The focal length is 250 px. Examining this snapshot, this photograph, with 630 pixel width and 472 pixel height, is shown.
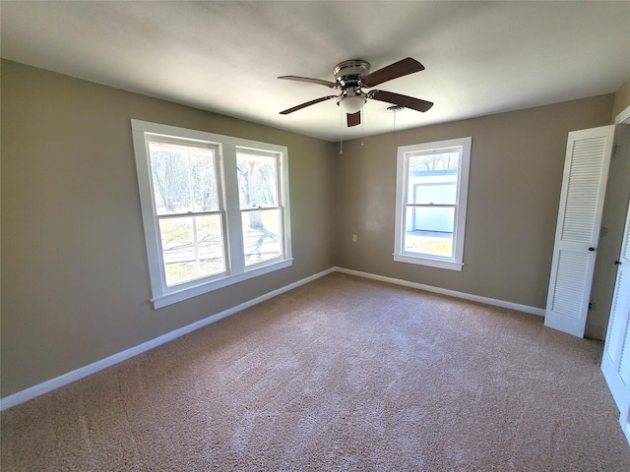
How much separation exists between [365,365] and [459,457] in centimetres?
87

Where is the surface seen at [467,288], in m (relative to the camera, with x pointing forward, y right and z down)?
(3.45, 2.13, 0.74)

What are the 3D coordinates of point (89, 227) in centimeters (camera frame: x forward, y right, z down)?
(206, -189, -7)

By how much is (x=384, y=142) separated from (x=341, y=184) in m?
1.04

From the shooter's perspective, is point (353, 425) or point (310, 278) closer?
point (353, 425)

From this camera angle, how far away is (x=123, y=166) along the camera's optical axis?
2203mm

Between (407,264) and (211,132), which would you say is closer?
(211,132)

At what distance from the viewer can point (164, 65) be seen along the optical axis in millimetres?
1775

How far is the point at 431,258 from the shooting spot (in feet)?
12.2

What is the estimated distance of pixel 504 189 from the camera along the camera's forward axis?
302cm

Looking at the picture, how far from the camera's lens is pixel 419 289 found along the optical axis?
12.6ft

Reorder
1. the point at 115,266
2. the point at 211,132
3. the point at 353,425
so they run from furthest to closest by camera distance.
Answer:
1. the point at 211,132
2. the point at 115,266
3. the point at 353,425

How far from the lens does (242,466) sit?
1376mm

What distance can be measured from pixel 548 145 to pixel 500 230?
104 centimetres

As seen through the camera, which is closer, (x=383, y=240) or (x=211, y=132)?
(x=211, y=132)

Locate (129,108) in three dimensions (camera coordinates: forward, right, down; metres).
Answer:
(2.20, -1.66, -1.14)

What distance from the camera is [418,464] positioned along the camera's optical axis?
4.50 feet

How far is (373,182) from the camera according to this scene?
4129 millimetres

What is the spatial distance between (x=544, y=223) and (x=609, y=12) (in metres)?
2.12

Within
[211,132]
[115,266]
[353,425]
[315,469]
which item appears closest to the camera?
[315,469]

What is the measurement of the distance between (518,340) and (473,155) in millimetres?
2198

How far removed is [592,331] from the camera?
2.48 metres

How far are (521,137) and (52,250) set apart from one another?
469cm
